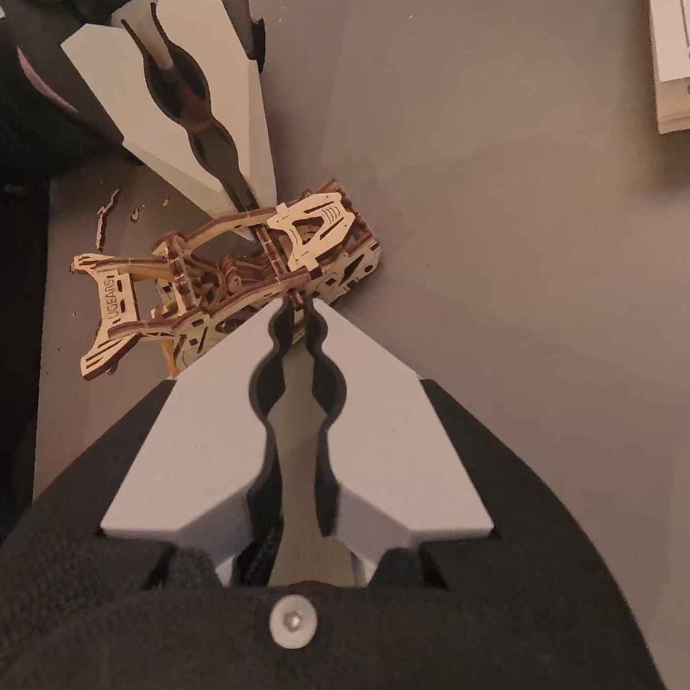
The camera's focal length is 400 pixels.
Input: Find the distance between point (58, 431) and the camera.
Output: about 275 mm
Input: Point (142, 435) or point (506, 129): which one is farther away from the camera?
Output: point (506, 129)
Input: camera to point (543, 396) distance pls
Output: about 122 mm
